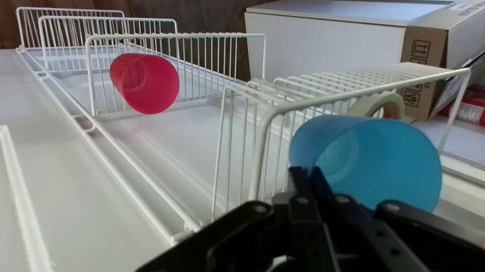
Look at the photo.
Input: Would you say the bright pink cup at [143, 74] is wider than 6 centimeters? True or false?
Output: true
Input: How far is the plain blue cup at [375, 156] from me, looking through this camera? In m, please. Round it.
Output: approximately 0.20 meters
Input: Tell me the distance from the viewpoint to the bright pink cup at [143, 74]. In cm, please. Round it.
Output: approximately 42 centimeters
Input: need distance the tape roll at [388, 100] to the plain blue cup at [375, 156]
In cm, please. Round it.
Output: approximately 14 centimeters
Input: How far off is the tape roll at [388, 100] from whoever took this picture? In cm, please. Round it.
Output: approximately 31 centimeters
